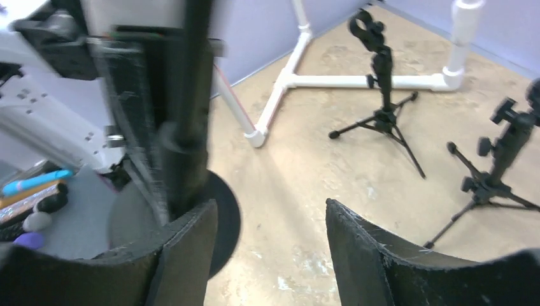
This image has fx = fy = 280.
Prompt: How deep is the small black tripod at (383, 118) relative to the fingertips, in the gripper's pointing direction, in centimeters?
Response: I'd say 29.3 centimeters.

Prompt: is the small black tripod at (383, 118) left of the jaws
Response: No

